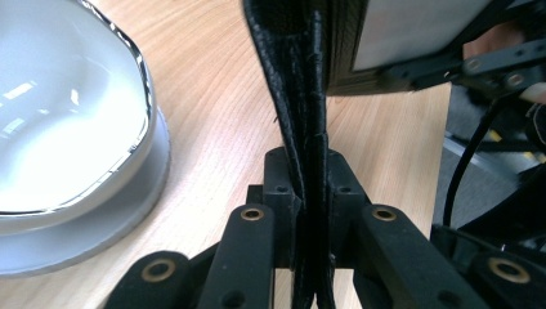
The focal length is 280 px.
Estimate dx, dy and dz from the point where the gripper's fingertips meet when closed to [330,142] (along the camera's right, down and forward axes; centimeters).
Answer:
(4.8, -2.0, 17.0)

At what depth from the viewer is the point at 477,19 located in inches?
5.18

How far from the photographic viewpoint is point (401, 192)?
27.4 centimetres

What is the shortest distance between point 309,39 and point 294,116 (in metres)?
0.022

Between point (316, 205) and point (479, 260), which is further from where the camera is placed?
point (316, 205)

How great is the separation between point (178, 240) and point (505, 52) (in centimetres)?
23.0

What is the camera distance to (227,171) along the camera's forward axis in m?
0.240

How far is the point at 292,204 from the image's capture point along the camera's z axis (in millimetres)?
79

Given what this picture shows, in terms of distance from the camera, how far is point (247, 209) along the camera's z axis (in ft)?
0.244

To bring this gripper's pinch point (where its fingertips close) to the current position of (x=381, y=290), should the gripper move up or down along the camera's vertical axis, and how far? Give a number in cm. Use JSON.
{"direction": "down", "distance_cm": 2.3}

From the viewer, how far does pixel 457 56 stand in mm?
149

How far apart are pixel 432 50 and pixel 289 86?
109 mm

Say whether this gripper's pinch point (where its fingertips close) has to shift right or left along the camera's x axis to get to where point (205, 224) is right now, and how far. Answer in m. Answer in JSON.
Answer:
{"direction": "left", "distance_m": 0.061}

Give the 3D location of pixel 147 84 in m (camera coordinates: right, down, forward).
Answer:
(-0.075, -0.042, 0.166)

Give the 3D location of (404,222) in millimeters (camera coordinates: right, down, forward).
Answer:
(31, 16, 67)

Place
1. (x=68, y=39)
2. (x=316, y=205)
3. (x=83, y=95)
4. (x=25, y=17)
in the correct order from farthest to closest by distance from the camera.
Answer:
(x=83, y=95) → (x=68, y=39) → (x=25, y=17) → (x=316, y=205)

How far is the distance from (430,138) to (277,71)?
302 millimetres

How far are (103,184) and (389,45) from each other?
15.9 centimetres

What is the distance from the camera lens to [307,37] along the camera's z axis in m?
0.078

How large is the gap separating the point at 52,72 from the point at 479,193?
134.8 centimetres

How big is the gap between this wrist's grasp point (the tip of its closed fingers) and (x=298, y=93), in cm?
4.1

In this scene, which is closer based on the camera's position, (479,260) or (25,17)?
(479,260)

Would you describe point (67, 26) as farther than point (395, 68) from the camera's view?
Yes

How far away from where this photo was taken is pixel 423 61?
0.491 ft

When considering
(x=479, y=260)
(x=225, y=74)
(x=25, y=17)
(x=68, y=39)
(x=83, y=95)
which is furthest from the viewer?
(x=225, y=74)

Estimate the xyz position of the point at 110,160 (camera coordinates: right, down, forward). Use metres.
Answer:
(-0.119, 0.004, 0.203)

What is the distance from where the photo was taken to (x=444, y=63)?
0.486 feet
